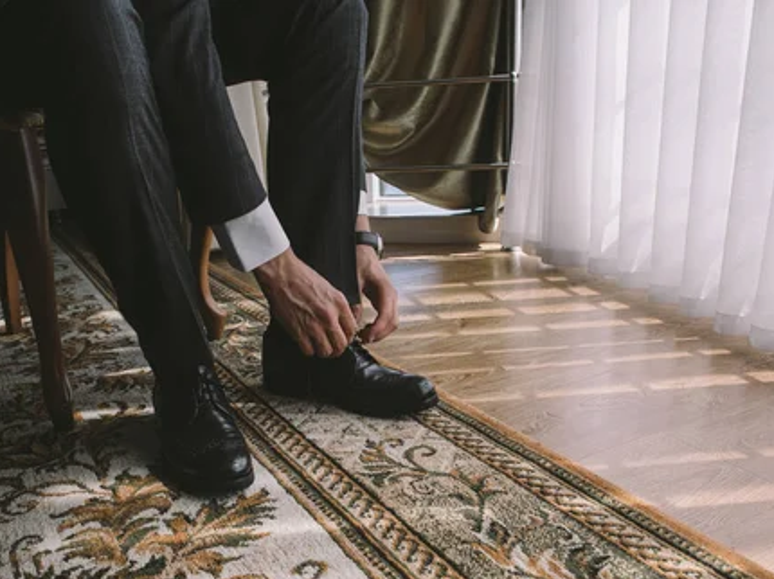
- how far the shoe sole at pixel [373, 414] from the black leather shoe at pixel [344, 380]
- A string stretched from the shoe sole at pixel [373, 414] to the black leather shoe at pixel [344, 380] would measure 0.07 meters.
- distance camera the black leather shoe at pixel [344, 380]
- The picture puts the black leather shoe at pixel [344, 380] at a depth of 1.60 meters.
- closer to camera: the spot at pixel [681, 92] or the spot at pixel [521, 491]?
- Between the spot at pixel [681, 92] and the spot at pixel [521, 491], the lens is nearest to the spot at pixel [521, 491].
